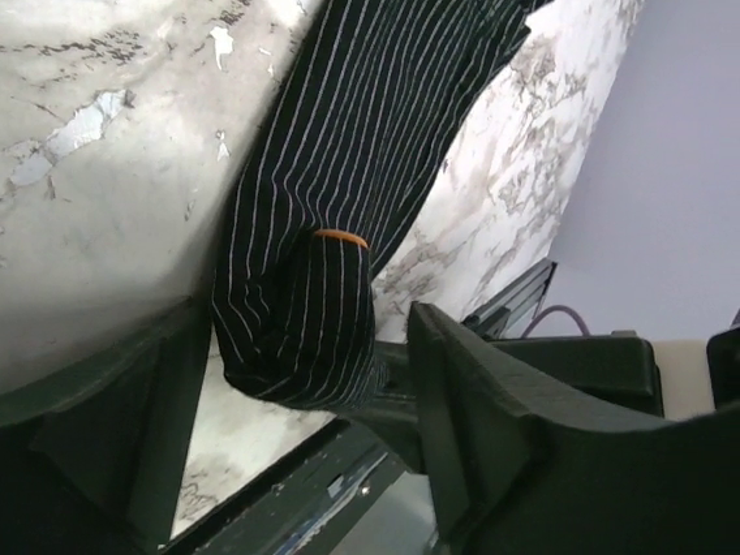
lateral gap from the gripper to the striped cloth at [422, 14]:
right by 0.038 metres
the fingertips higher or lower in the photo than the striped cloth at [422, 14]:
lower
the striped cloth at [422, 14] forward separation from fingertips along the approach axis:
0.086 metres
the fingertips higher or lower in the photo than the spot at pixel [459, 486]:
higher
